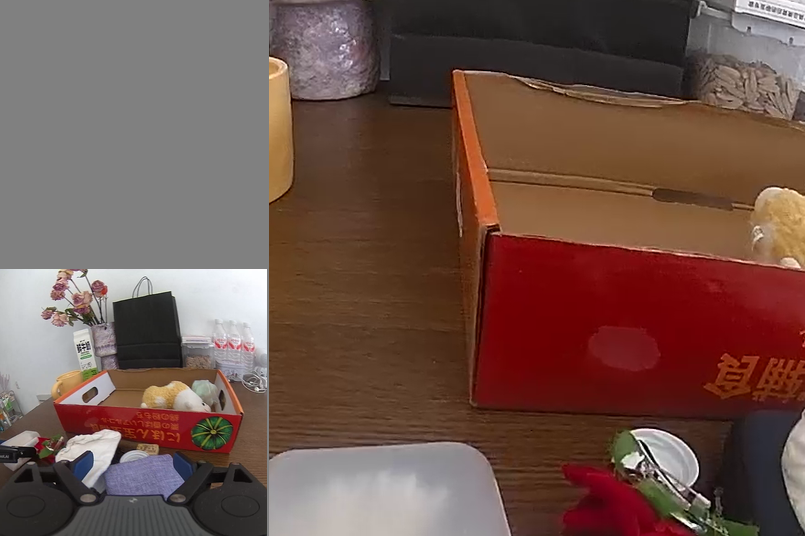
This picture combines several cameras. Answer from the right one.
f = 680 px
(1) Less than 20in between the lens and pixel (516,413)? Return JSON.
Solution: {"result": true}
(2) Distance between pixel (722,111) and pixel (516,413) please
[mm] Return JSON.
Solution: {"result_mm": 279}
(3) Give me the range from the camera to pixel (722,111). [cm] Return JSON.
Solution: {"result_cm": 43.4}
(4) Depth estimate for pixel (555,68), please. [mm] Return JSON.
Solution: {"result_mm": 585}
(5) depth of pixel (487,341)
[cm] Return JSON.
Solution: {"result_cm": 22.7}
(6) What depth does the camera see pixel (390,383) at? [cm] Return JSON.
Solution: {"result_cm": 25.0}
